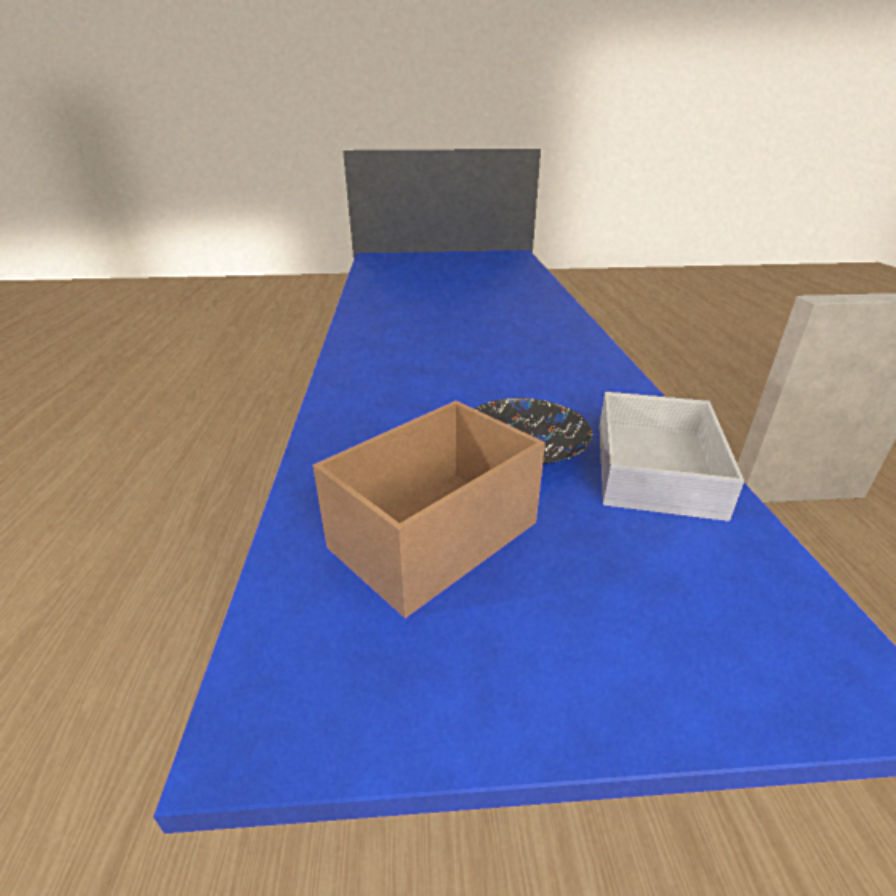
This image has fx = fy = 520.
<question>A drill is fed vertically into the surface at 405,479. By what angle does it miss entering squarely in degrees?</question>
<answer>90 degrees</answer>
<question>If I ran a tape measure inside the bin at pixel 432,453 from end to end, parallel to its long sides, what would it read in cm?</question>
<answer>19.0 cm</answer>
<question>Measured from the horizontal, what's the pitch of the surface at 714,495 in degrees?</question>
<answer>90 degrees</answer>
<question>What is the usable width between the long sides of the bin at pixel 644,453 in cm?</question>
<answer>13.7 cm</answer>
